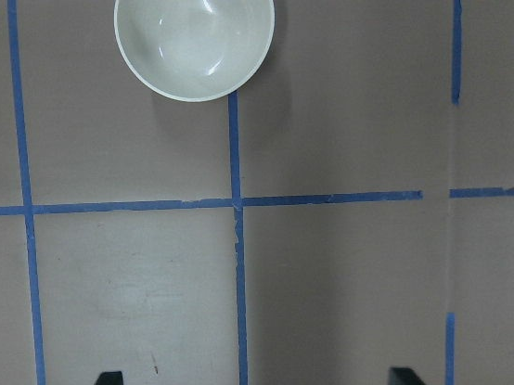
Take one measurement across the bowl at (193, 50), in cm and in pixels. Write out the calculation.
Real size ~ 14.5 cm
Edge pixels: (120, 51), (267, 51)
Size in the image = 267 - 120 = 147 px
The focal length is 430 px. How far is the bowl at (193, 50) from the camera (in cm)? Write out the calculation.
Depth = focal length * real size / size in the image = 430 * 14.5 / 147 = 42.4 cm
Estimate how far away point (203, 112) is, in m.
0.475
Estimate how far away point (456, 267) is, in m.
0.485
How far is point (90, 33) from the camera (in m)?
0.469
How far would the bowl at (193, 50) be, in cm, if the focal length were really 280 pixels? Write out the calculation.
Depth = focal length * real size / size in the image = 280 * 14.5 / 147 = 27.6 cm
